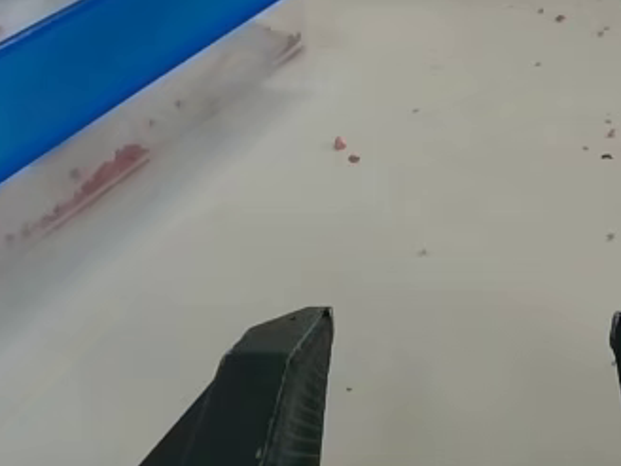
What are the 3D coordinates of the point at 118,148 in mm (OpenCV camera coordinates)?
(-53, -23, 219)

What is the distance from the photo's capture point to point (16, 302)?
0.586 feet

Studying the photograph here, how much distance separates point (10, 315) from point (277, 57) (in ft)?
0.379

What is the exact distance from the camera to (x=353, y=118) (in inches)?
8.47

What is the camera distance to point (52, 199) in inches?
7.94

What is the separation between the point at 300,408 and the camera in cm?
8.0

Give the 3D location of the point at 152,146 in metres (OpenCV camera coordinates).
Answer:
(-0.043, -0.024, 0.219)

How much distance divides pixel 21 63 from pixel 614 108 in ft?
0.470

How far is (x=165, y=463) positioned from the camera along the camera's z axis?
0.225 feet

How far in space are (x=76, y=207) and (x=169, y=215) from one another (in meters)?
0.025

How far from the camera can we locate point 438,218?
17.8cm

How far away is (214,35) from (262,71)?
2.21 inches

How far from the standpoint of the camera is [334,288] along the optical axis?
16.7 centimetres

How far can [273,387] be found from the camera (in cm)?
7.4

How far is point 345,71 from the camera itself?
233mm

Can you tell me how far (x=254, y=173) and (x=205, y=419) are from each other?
0.446 feet

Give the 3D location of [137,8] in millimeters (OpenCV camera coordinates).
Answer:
(-37, -48, 172)
